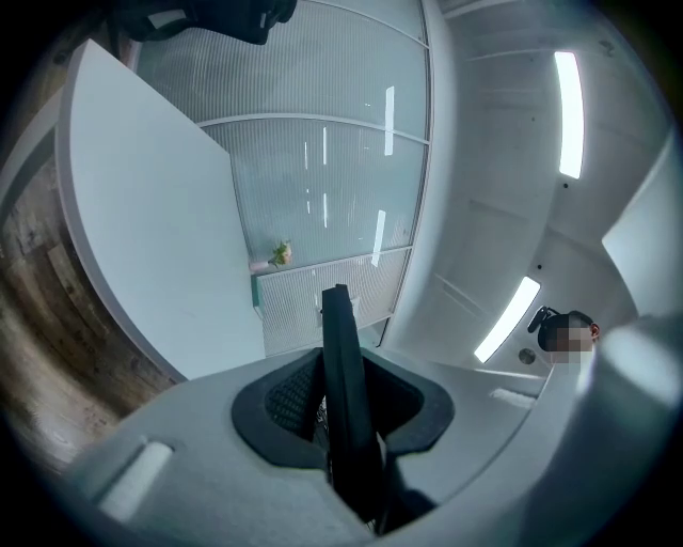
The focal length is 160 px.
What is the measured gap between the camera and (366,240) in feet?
3.02

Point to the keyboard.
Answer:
[344,375]
